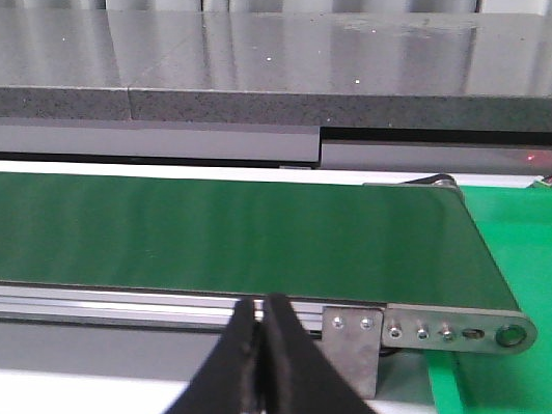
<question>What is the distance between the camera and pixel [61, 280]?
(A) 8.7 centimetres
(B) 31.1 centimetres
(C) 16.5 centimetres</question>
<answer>(B)</answer>
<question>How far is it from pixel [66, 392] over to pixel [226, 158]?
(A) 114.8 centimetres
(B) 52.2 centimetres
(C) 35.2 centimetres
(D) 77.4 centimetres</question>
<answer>(C)</answer>
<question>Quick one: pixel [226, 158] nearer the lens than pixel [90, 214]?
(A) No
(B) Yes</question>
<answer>(A)</answer>
